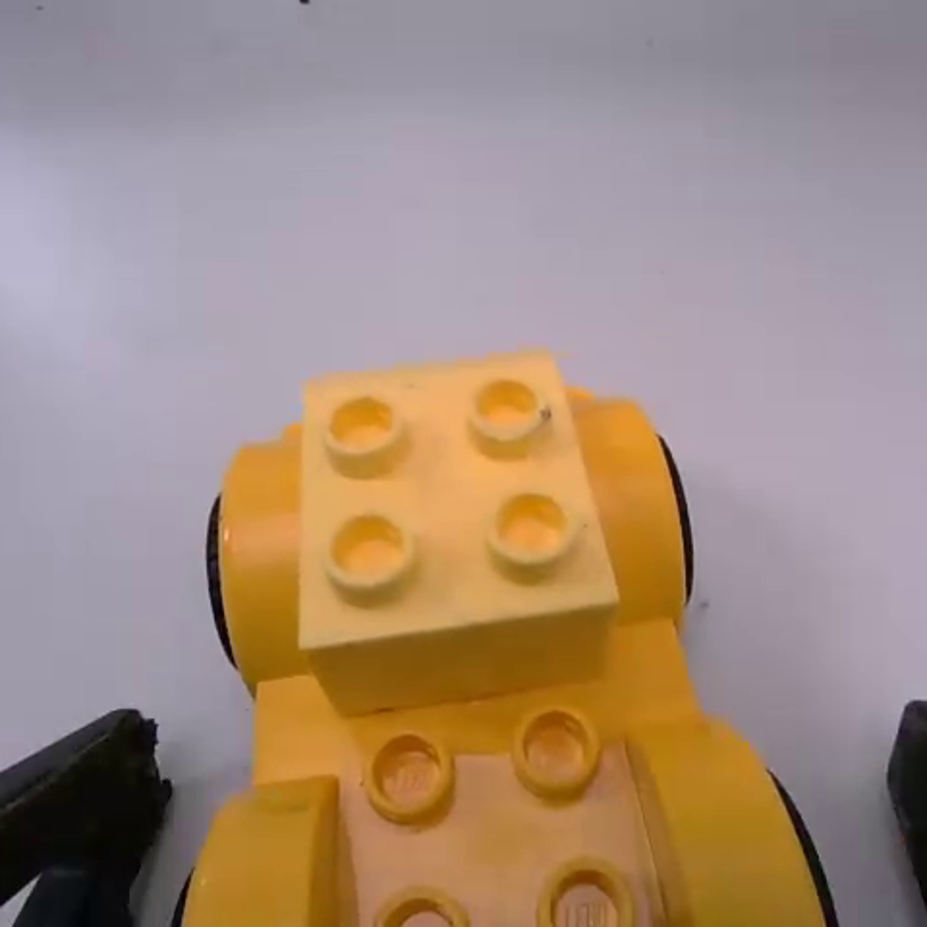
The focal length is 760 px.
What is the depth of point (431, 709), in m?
0.085
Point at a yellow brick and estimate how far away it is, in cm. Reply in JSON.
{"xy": [454, 568], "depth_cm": 7.9}
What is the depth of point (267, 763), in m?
0.082
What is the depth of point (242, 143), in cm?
20.3
